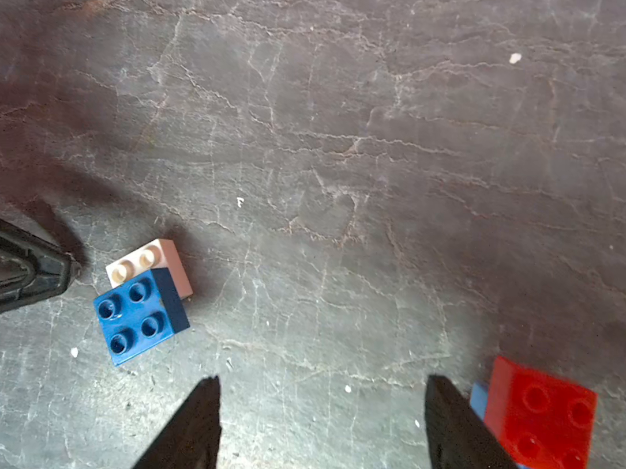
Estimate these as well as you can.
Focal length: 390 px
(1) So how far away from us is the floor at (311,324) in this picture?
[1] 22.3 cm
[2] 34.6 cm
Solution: [1]
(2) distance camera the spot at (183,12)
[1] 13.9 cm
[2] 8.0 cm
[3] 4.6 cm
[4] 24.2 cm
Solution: [4]
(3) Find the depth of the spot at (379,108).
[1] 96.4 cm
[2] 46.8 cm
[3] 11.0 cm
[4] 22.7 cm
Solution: [4]
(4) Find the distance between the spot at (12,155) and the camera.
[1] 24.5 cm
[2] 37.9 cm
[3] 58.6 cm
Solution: [1]
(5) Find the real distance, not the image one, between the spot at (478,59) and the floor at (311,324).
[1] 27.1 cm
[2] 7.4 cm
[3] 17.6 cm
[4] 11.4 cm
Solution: [3]
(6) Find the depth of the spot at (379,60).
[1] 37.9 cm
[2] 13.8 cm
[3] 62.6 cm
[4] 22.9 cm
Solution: [4]
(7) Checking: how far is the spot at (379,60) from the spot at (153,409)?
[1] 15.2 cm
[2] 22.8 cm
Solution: [2]
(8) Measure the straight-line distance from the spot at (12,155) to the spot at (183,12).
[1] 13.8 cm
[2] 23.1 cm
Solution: [1]
